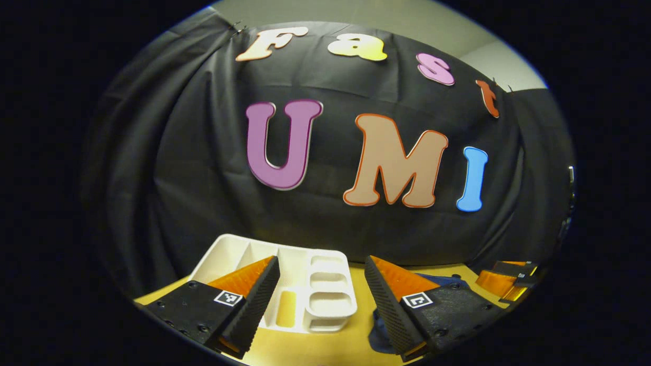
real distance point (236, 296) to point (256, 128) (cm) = 48.5
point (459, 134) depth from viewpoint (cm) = 41.4
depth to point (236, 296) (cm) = 6.6
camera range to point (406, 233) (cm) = 51.9
